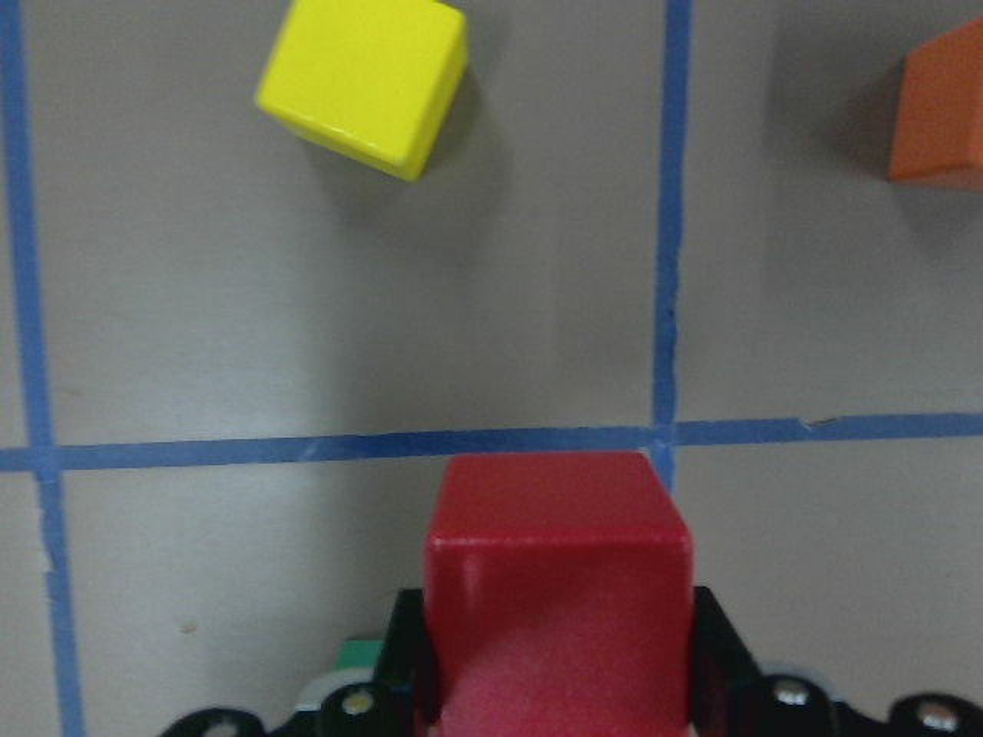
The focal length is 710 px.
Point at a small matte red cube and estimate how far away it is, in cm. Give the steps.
Position in the image: (558, 564)
Endpoints: (424, 594), (691, 594)
Span in the image = 691 − 424 = 267 px
Real span ≈ 5.0 cm
Depth = focal length × real span / span in the image = 710 × 5.0 / 267 = 13.3 cm
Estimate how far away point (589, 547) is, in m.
0.131
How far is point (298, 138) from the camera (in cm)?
26.4
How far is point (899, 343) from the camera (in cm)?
28.0
